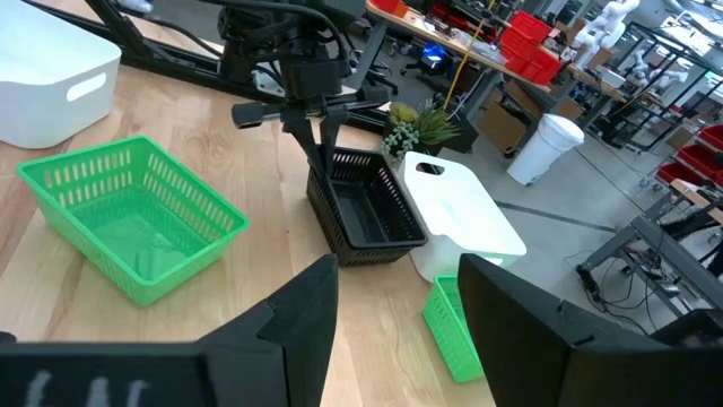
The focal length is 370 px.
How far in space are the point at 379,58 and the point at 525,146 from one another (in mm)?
1629

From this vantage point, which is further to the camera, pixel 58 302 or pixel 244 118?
pixel 244 118

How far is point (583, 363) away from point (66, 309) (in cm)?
33.6

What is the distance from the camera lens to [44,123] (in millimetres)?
344

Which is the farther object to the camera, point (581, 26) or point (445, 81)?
point (445, 81)

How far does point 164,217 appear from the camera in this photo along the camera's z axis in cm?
36.6

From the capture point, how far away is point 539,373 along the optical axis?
0.067 m

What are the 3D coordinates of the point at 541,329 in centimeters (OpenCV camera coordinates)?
(3.2, 2.2, 6.6)

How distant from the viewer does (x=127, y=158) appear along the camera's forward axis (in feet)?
1.152

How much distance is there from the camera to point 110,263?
271 millimetres

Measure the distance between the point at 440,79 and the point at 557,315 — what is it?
152.01 inches

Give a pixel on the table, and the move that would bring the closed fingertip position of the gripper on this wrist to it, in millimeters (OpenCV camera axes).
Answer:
(271, 232), offset (-113, 11, 306)

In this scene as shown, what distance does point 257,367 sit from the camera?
4.6 cm

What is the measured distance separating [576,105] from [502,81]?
0.714 metres

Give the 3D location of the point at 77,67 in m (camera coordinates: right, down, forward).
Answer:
(-0.307, -0.150, 0.392)

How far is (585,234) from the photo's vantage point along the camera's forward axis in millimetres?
3027

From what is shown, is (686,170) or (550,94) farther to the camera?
(686,170)

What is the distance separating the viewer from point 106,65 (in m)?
0.378
